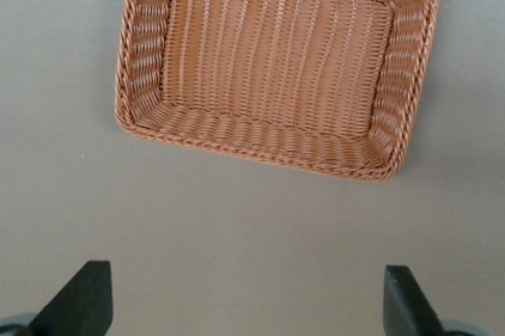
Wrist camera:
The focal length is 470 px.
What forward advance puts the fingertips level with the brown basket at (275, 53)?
That'd be 42.6 centimetres.
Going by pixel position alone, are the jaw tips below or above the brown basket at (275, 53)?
In the frame, the jaw tips are below the brown basket at (275, 53).
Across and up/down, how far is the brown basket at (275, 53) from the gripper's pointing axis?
Go 0.7 centimetres to the right and 10.3 centimetres up.
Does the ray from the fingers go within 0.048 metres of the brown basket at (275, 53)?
nope
